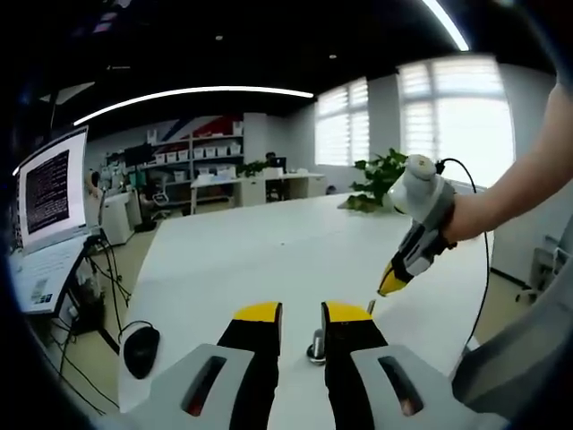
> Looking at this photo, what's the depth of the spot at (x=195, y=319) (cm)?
~29 cm.
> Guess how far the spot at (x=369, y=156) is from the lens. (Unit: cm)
~312 cm.
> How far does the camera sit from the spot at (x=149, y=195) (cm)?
~363 cm.
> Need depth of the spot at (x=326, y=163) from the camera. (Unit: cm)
~440 cm.
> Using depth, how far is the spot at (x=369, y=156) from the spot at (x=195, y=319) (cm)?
~345 cm.
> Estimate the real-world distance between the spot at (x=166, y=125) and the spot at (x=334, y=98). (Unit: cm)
~485 cm.
